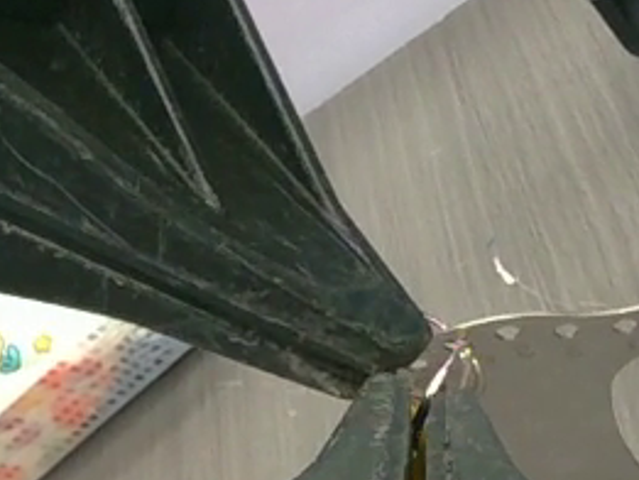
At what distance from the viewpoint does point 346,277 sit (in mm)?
160

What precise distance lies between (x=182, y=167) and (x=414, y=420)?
55 millimetres

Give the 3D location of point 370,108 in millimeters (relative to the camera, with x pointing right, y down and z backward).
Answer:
(45, -106, -868)

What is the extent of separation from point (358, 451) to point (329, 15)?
0.806 metres

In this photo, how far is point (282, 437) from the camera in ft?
2.370

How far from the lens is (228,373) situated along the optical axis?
2.632ft

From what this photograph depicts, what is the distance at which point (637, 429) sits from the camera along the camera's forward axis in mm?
538

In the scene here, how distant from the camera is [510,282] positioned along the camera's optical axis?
656mm

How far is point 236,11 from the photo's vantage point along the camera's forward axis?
181 mm

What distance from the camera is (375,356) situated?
156 mm

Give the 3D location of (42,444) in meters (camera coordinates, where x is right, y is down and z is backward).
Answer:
(-0.214, 0.161, -0.852)

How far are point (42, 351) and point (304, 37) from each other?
1.091ft

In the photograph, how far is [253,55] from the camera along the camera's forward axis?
179 mm

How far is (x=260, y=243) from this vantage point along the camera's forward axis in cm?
15.4

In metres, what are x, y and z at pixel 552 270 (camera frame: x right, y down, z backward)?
(0.144, 0.019, -0.639)
